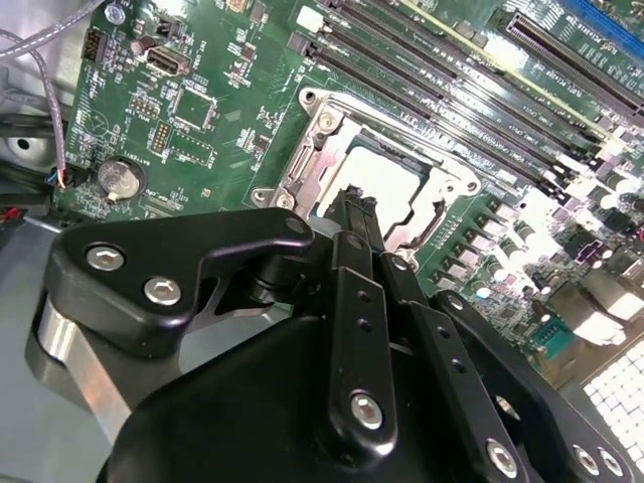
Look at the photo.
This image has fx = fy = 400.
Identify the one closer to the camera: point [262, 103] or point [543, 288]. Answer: Point [262, 103] sits closer.
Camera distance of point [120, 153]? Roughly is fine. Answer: Close to 8 inches.
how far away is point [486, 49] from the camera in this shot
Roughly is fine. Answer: Somewhere near 7 inches.
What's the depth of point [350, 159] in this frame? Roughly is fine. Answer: About 7 inches from the camera.
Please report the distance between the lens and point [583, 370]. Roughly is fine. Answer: Approximately 9 inches.
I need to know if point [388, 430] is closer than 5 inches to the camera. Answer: Yes.
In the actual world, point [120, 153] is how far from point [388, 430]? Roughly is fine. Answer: Roughly 7 inches.
